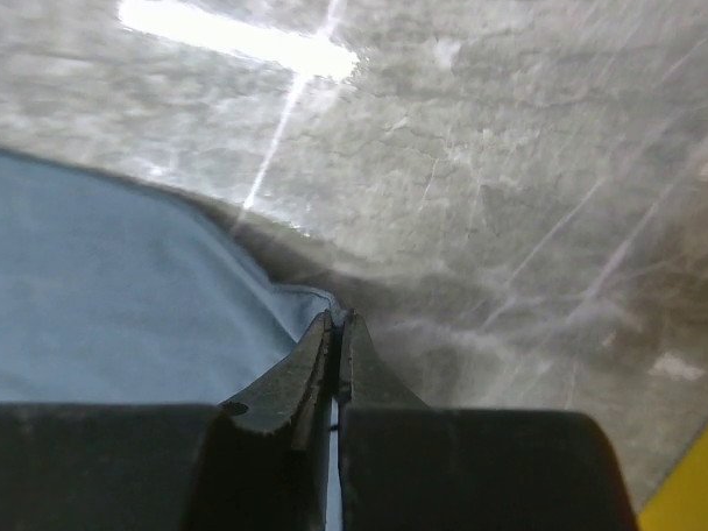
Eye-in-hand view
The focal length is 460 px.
i need the depth for pixel (567, 30) -> 0.125 m
Let me check the distance from pixel (621, 71) to pixel (679, 247). -> 0.057 m
Is pixel (679, 247) less than 0.06 m away from where the picture was taken? (yes/no) -> No
what is distance of pixel (334, 33) to the camera -> 0.139 m
What distance separates pixel (455, 228) from the camera? -> 0.153 m
What's the depth of pixel (560, 179) in this frame? -> 0.140 m
What distance separates pixel (19, 397) from the camera? -> 0.233 m
How far does the camera sit from pixel (621, 71)? -> 0.126 m
